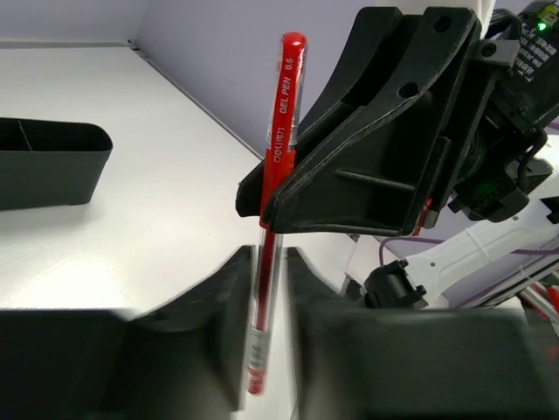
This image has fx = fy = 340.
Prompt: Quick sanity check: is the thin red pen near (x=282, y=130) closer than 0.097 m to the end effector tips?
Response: yes

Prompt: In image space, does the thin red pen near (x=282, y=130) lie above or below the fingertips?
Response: above

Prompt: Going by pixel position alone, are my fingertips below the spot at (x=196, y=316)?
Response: no

